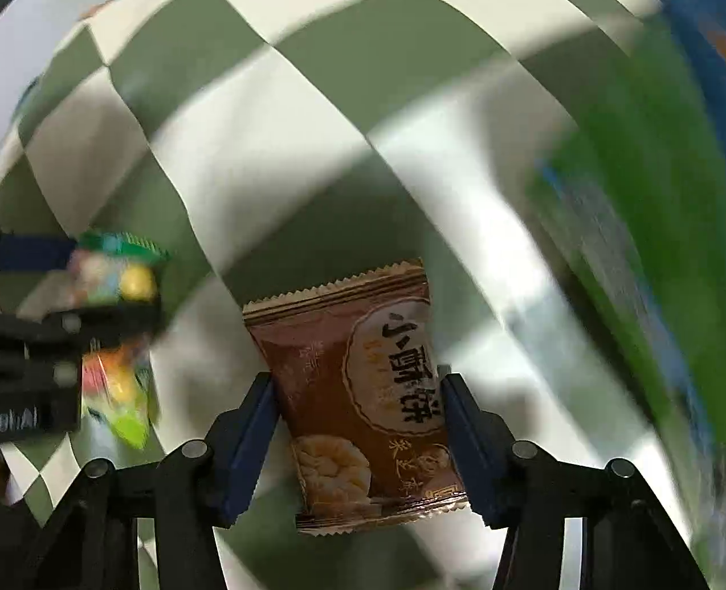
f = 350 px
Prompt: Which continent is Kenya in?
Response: Kenya is in Africa.

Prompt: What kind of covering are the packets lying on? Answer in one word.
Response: Tablecloth

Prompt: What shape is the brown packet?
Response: Roughly rectangular

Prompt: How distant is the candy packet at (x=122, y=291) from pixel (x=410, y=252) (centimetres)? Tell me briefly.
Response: From pixel (x=410, y=252) to the candy packet at (x=122, y=291) it is 12.5cm.

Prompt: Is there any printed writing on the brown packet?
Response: Yes, the brown packet has Chinese characters printed on it.

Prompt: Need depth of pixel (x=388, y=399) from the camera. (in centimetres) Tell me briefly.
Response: Pixel (x=388, y=399) appears at a camera distance of 11.3cm.

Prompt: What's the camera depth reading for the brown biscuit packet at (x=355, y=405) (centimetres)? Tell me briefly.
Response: The distance from the camera to the brown biscuit packet at (x=355, y=405) is 11.4cm.

